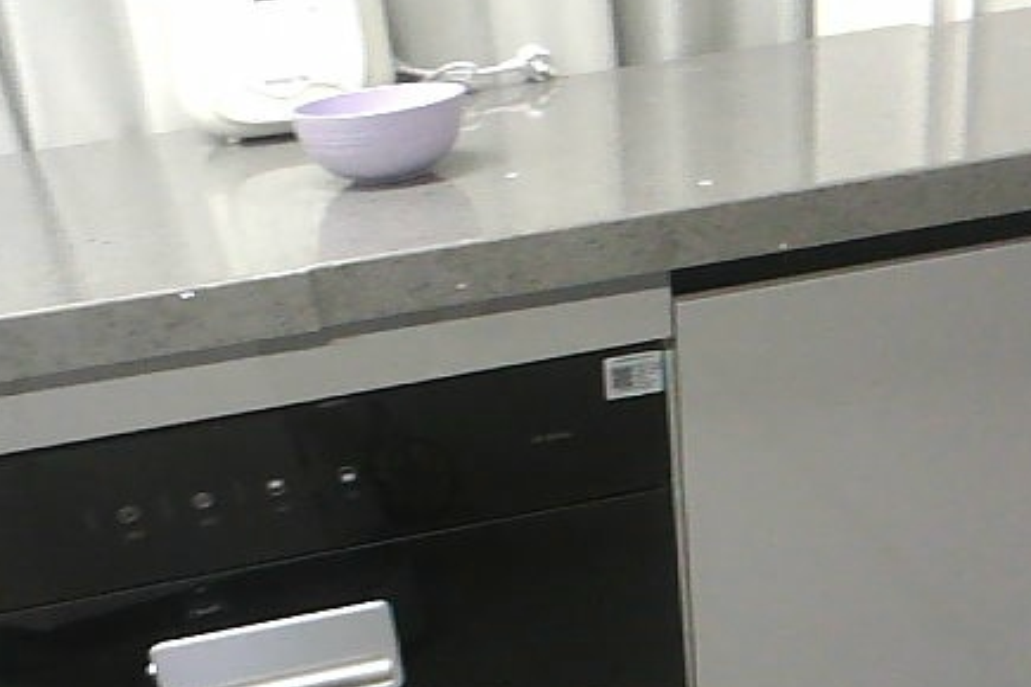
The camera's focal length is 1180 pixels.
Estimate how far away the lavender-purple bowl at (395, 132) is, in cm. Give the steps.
True span ≈ 11.5 cm
Endpoints: (303, 143), (459, 126)
Span in pixels = √((459 − 303)² + (143 − 126)²) = 157 px
Depth = focal length × true span / span in pixels = 1180 × 11.5 / 157 = 86.4 cm
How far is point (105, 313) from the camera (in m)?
0.702
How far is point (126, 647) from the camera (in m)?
0.809
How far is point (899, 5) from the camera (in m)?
1.355
